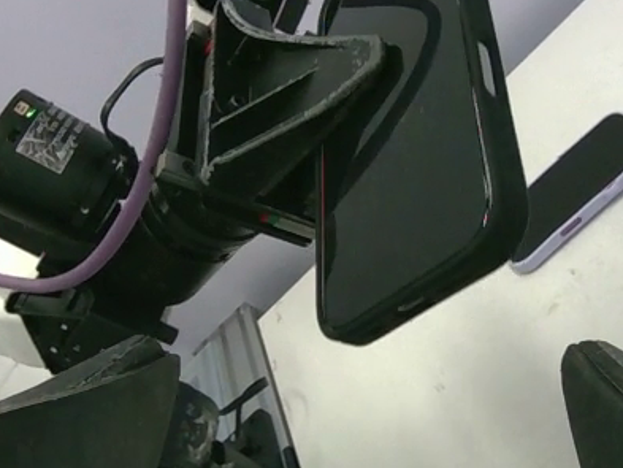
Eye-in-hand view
Depth check: which is nearer the camera, the phone at column 590, row 189 or the spot at column 417, row 126? The spot at column 417, row 126.
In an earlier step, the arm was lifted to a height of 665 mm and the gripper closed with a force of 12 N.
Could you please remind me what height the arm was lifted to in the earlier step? 665 mm
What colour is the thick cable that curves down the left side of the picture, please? The cable is a muted purple.
How far away from the viewer does the spot at pixel column 528, row 268 sit? ~52.1 cm.
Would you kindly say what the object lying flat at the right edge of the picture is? It is a phone with a dark screen.
closer one? the spot at pixel column 156, row 425 / the spot at pixel column 108, row 378 The spot at pixel column 108, row 378.
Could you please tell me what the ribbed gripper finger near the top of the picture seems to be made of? It seems to be made of dark plastic.
